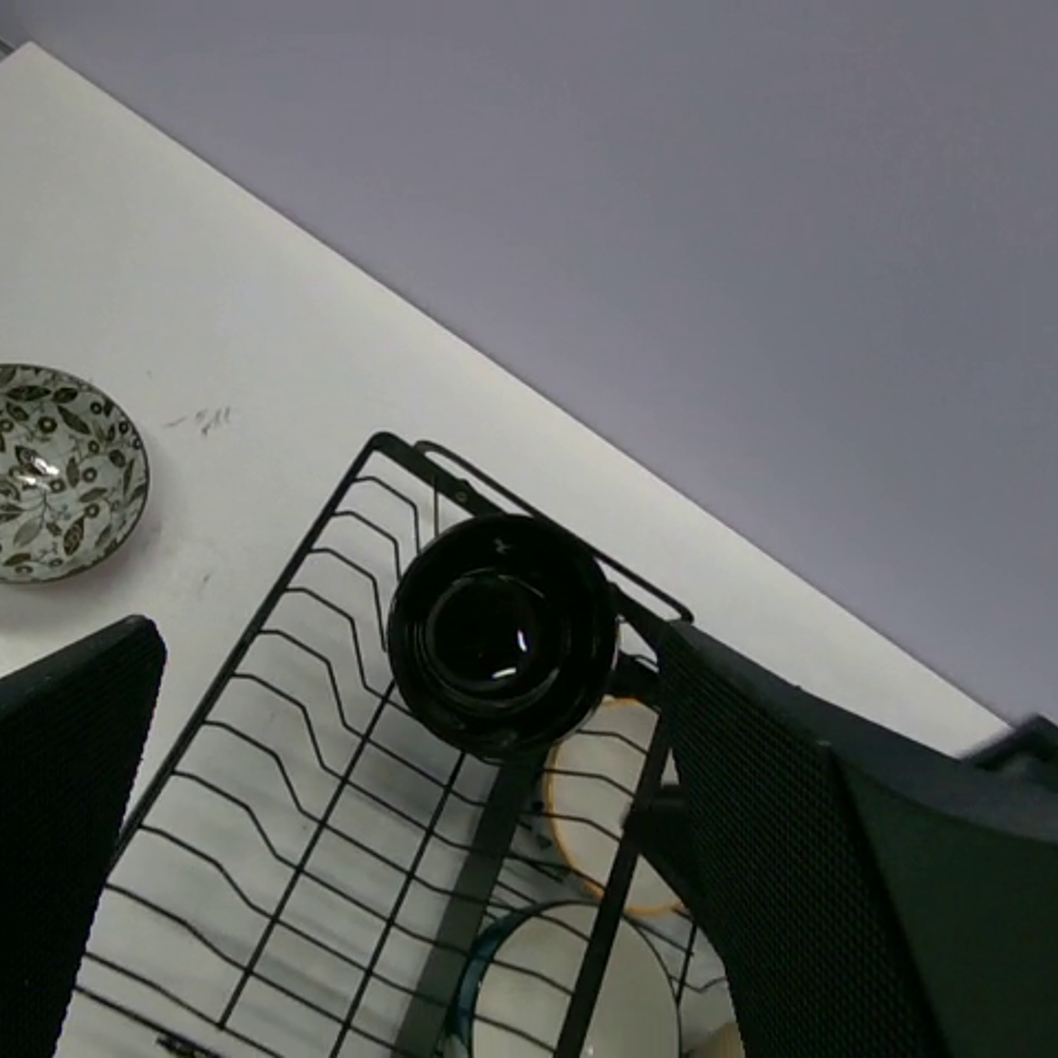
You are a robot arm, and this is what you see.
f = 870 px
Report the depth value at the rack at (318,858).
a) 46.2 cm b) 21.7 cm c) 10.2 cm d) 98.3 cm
a) 46.2 cm

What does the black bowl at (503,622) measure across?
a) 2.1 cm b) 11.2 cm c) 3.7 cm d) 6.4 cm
b) 11.2 cm

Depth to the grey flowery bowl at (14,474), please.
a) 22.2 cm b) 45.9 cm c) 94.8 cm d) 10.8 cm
b) 45.9 cm

